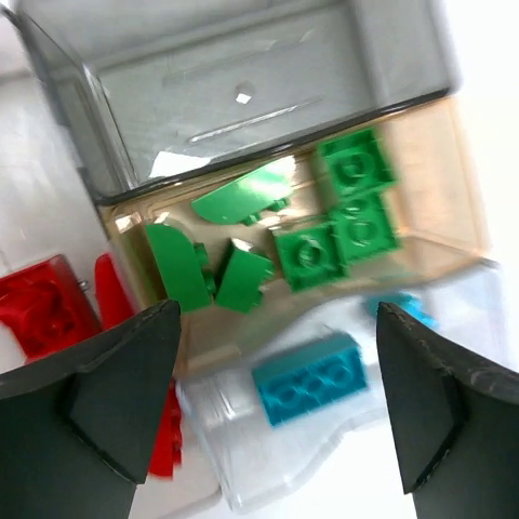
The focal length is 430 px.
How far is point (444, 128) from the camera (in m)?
0.20
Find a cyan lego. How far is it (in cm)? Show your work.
Location: (310, 376)
Edges: (258, 397), (360, 355)
Apparent size = √((360 − 258)² + (397 − 355)²) = 110 px
Real size ≈ 6.4 cm
Distance from the camera = focal length × real size / apparent size = 430 × 6.4 / 110 = 25.0 cm
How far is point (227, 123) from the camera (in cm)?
23.1
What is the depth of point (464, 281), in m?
0.28
